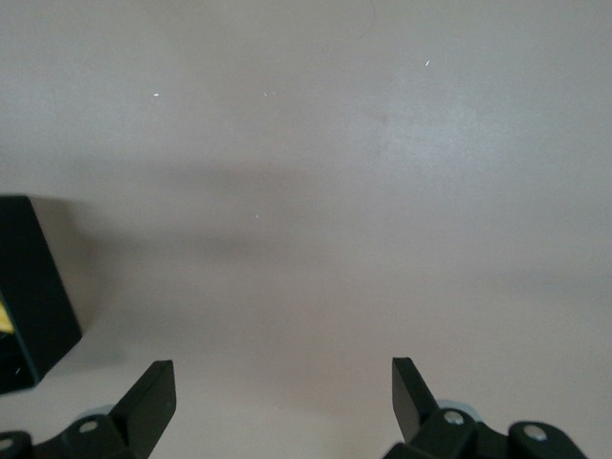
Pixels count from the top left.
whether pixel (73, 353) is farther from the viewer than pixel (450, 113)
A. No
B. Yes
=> B. Yes
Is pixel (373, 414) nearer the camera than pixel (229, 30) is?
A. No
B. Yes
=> A. No
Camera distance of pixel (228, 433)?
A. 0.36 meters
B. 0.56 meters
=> B. 0.56 meters
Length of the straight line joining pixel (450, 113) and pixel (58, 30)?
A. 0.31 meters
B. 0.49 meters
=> B. 0.49 meters
